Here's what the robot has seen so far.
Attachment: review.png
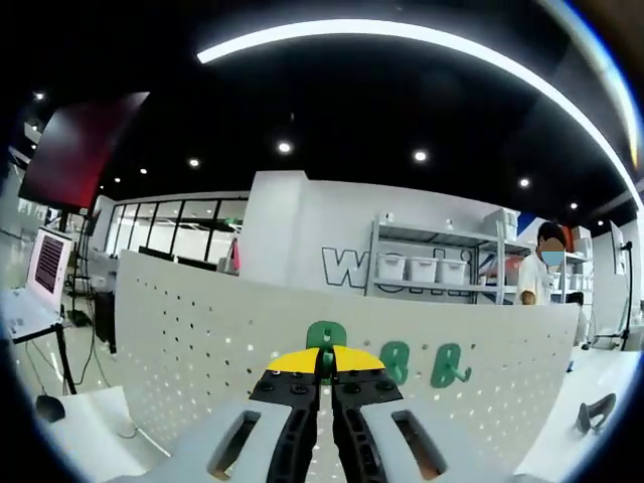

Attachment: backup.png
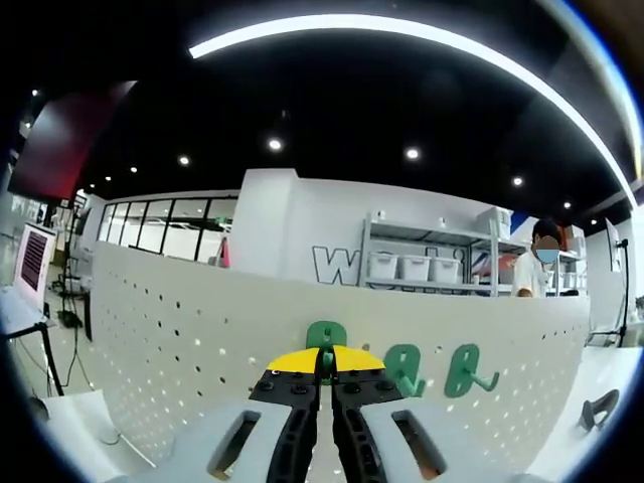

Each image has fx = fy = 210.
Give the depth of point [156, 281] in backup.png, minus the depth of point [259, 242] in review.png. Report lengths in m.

-2.42 metres

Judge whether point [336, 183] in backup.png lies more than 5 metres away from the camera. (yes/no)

no

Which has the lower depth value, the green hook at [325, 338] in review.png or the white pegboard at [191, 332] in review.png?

the green hook

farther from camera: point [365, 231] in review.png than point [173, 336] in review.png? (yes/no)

yes

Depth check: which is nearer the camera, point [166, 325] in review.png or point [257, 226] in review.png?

point [166, 325] in review.png

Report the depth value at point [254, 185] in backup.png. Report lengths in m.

2.66 metres

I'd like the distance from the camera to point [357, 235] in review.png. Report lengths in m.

2.66 metres

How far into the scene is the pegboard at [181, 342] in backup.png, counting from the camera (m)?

0.14 metres

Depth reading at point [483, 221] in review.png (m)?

2.39 metres

